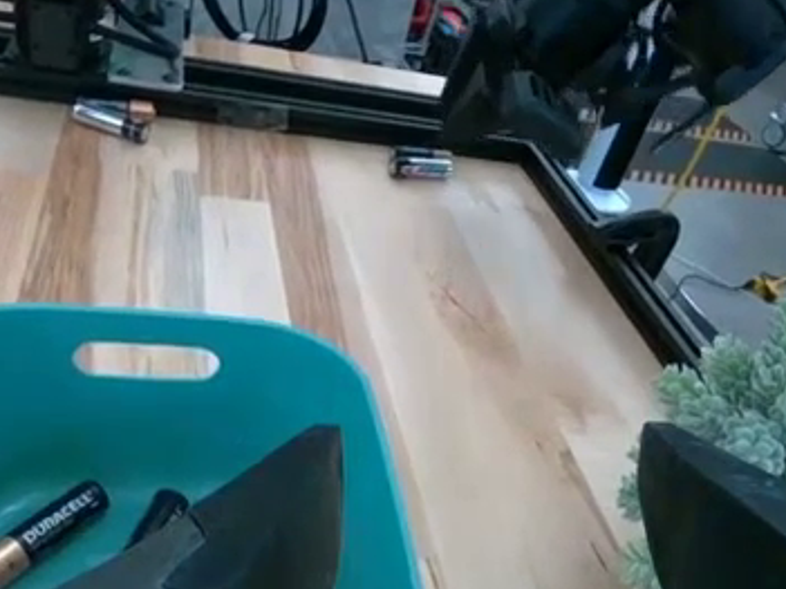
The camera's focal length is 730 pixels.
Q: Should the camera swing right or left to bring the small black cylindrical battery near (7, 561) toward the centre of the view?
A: left
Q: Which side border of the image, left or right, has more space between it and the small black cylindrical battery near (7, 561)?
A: right
